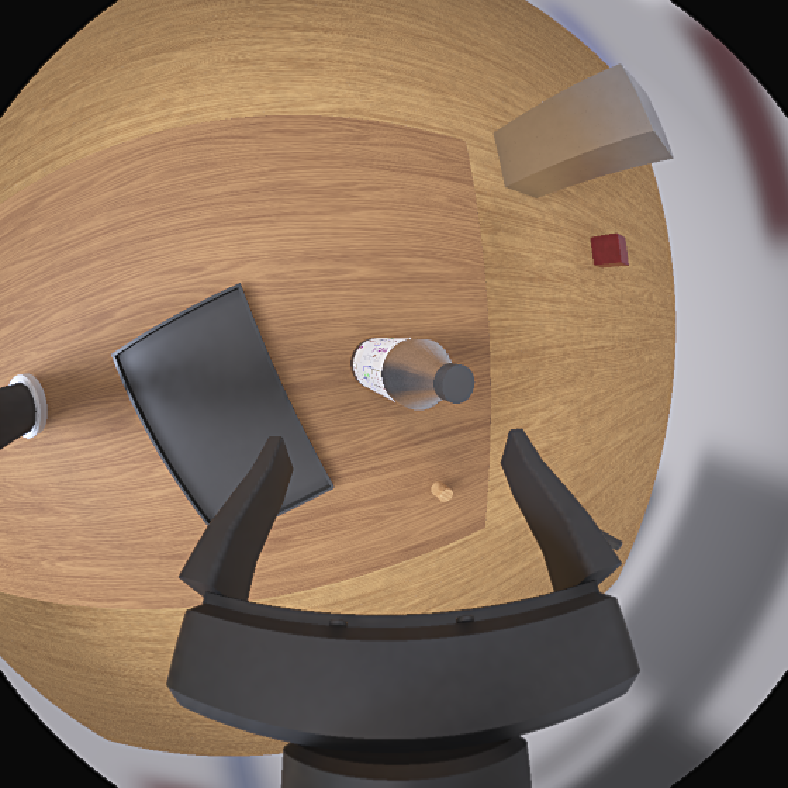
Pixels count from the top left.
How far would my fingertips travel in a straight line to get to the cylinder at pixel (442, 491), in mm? The cylinder at pixel (442, 491) is located 337mm from the end effector's fingertips.
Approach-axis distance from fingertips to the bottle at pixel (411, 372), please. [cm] The approach depth from the fingertips to the bottle at pixel (411, 372) is about 11.5cm.
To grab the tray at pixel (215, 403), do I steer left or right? In this image, the tray at pixel (215, 403) sits on the gripper's left.
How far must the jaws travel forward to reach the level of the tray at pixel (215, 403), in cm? In the gripper's forward direction, the gap from the tips to the tray at pixel (215, 403) measures 16.4cm.
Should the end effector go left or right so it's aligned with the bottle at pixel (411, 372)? Aligning the TCP with the bottle at pixel (411, 372) requires a shift to the right.
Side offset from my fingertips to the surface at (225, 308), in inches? Laterally, the surface at (225, 308) lies away from the gripper tips by 7.7in to the left.
